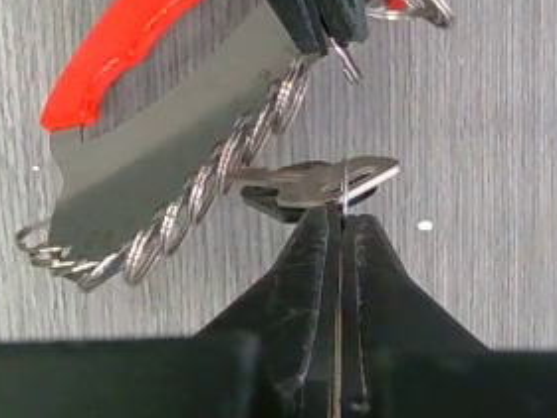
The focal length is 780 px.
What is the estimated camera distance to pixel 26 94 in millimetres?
244

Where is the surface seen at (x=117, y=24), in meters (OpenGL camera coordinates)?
(-0.045, 0.052, -0.219)

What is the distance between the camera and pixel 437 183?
0.28 metres

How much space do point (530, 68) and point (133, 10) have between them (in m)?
0.15

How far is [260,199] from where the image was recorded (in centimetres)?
17.1

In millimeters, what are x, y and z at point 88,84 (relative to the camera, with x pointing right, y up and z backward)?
(-55, 37, -230)

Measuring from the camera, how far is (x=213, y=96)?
0.658 feet

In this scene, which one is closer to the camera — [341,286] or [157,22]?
[341,286]

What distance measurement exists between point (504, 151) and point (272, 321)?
21.3cm

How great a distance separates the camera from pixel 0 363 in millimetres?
36

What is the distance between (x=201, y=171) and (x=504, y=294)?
15.9 cm

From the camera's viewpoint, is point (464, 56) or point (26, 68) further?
point (464, 56)

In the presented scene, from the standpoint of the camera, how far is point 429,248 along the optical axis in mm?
285

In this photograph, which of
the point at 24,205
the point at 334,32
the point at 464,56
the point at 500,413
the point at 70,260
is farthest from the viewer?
the point at 464,56

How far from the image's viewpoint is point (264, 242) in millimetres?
271

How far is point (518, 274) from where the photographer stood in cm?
29.6

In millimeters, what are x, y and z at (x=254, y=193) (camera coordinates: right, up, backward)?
(-5, 4, -175)

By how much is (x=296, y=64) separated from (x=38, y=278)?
121mm

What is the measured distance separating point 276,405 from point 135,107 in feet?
0.71

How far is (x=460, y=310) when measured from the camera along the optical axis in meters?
0.29

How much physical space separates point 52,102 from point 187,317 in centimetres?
8.5

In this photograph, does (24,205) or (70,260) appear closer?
(70,260)

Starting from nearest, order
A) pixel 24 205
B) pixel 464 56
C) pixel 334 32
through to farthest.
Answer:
pixel 334 32 < pixel 24 205 < pixel 464 56
